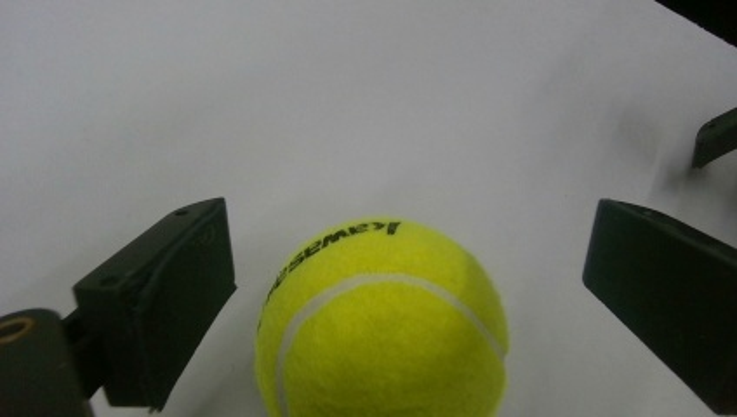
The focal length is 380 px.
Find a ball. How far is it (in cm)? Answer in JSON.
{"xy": [383, 320], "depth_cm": 7.7}
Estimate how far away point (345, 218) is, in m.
0.161
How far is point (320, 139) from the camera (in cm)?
17.7
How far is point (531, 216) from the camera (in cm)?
18.4
